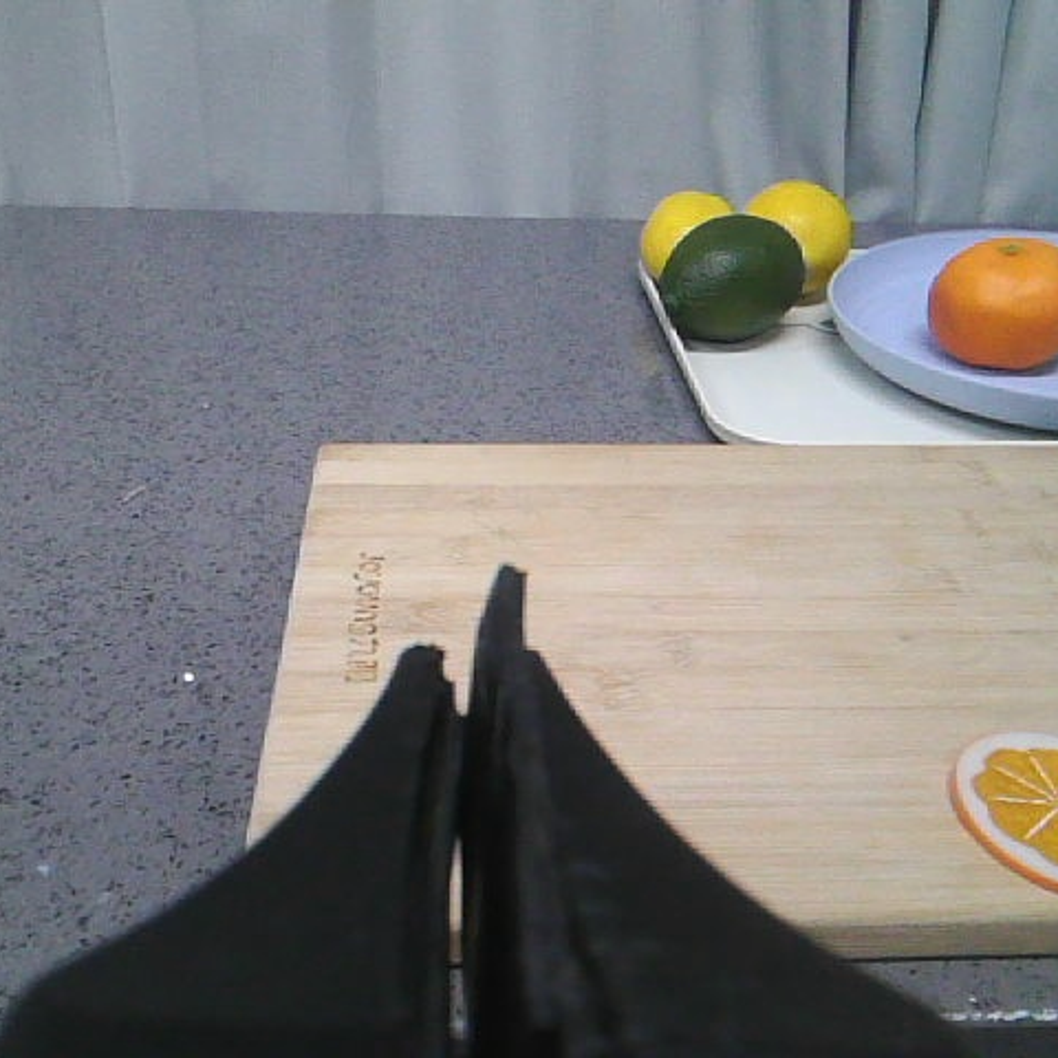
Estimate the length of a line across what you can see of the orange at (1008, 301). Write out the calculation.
Actual span ≈ 7.0 cm
Opposite edges: (1008, 236), (1008, 369)
Span in the image = 369 − 236 = 133 px
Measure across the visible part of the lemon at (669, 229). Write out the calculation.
Actual span ≈ 5.4 cm
Opposite edges: (641, 254), (709, 194)
Span in the image = √((709 − 641)² + (254 − 194)²) = 91 px
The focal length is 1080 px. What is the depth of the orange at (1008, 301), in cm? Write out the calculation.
Depth = focal length × actual span / span in the image = 1080 × 7.0 / 133 = 56.8 cm
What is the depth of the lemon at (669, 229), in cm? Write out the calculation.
Depth = focal length × actual span / span in the image = 1080 × 5.4 / 91 = 64.1 cm
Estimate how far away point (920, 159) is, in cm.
79.5
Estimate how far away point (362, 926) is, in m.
0.07
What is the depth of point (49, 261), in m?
0.69
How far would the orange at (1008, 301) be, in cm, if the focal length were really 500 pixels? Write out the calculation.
Depth = focal length × actual span / span in the image = 500 × 7.0 / 133 = 26.3 cm
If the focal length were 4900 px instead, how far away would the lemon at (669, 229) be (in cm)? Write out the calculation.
Depth = focal length × actual span / span in the image = 4900 × 5.4 / 91 = 290.8 cm
